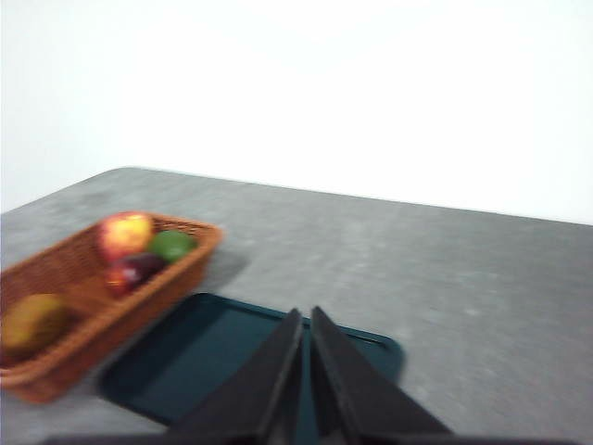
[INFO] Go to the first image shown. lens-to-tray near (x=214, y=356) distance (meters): 0.43
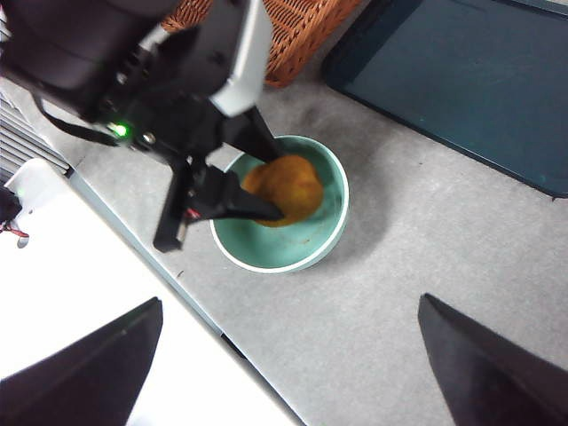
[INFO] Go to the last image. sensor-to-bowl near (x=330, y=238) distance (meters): 0.29
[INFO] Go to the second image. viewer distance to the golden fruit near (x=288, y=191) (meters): 0.30
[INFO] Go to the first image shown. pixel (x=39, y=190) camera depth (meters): 0.88
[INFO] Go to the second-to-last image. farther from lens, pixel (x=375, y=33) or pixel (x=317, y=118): pixel (x=317, y=118)
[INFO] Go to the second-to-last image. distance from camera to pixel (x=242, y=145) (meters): 0.84
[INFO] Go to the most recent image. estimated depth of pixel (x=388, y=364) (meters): 0.31
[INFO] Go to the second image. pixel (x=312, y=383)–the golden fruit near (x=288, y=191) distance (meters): 0.15
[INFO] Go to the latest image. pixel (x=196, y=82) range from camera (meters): 0.19
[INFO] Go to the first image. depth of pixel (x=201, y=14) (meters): 0.74
